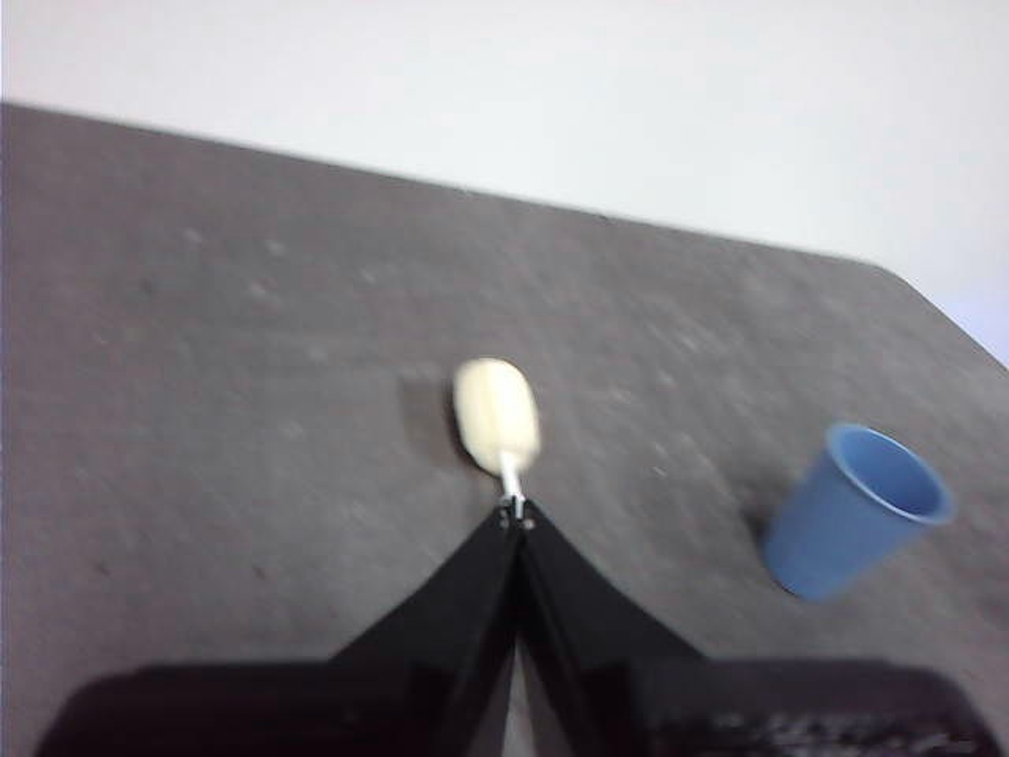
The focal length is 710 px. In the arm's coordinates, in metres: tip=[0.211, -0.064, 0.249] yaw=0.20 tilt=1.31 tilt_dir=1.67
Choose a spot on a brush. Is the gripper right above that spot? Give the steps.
Brush: pixel (497, 413)
Where the gripper would land: below the picture
Offset right in the picture ≈ 0.048 m
Offset up in the picture ≈ 0.252 m
Picture right, in the arm's axes = (cos(yaw), sin(yaw)) = (cos(0.20), sin(0.20)) = (0.980, 0.199)
Picture up, in the arm's axes = (-sin(yaw), cos(yaw)) = (-0.199, 0.980)
Move = offset right * picture right + offset up * picture up = 0.048 * (0.980, 0.199) + 0.252 * (-0.199, 0.980) = (-0.003, 0.257) m
Goal = tip + move = (0.211, -0.064) + (-0.003, 0.257) = (0.208, 0.193) m
Length of the move = sqrt((-0.003)^2 + 0.257^2) = 0.257 m
Lined up (within 0.02 m)? 0.257 >= 0.02, so no
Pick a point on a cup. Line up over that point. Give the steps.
Cup: pixel (855, 508)
Where the gripper would land: below the picture
Offset right in the picture ≈ 0.266 m
Offset up in the picture ≈ 0.212 m
Picture right, in the arm's axes = (cos(yaw), sin(yaw)) = (cos(0.20), sin(0.20)) = (0.980, 0.199)
Picture up, in the arm's axes = (-sin(yaw), cos(yaw)) = (-0.199, 0.980)
Move = offset right * picture right + offset up * picture up = 0.266 * (0.980, 0.199) + 0.212 * (-0.199, 0.980) = (0.218, 0.261) m
Goal = tip + move = (0.211, -0.064) + (0.218, 0.261) = (0.429, 0.197) m
Length of the move = sqrt(0.218^2 + 0.261^2) = 0.340 m
Lined up to begin with (within 0.02 m)? 0.340 >= 0.02, so no
